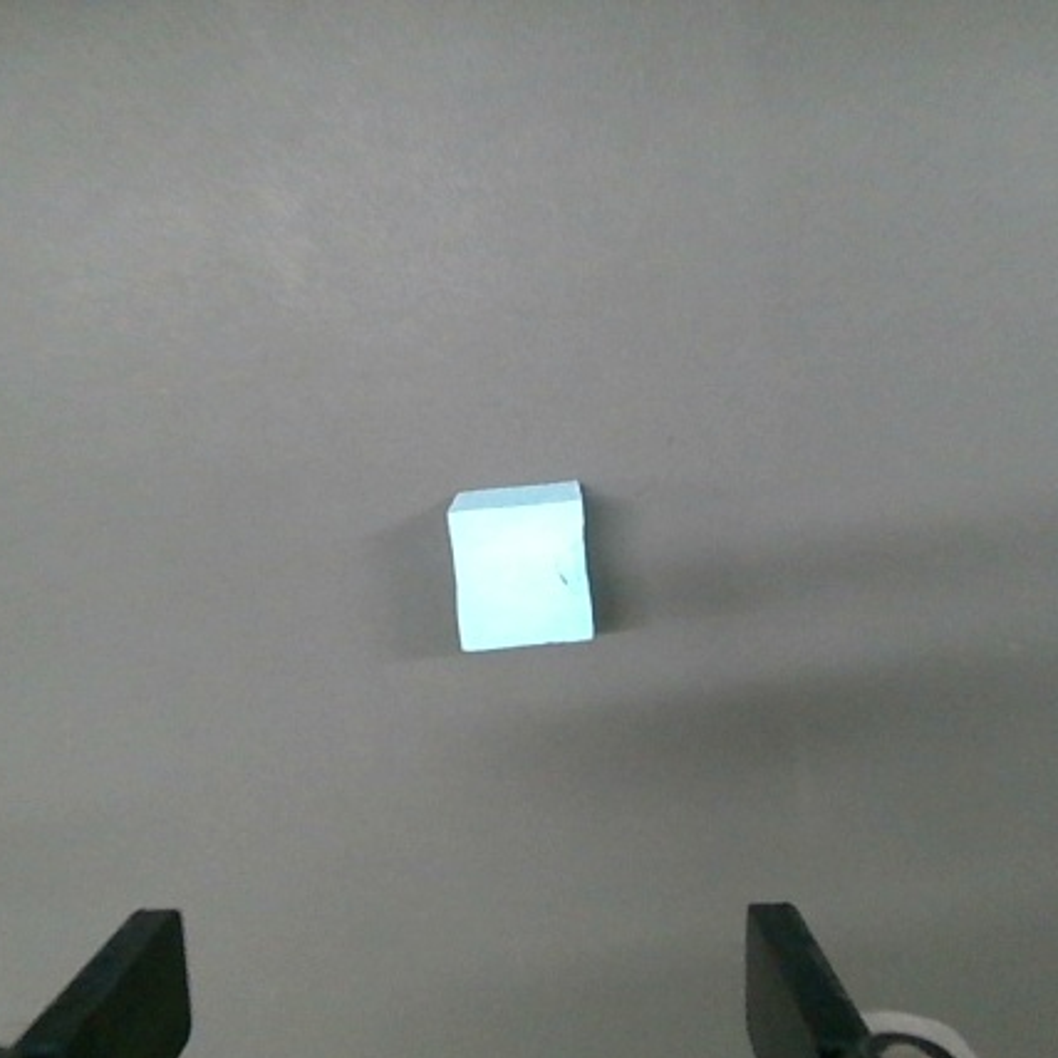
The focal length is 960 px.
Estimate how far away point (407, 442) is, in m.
0.455
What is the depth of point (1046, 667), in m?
0.474
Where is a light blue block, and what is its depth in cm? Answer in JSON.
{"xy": [519, 558], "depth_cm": 40.7}
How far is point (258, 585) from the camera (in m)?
0.473
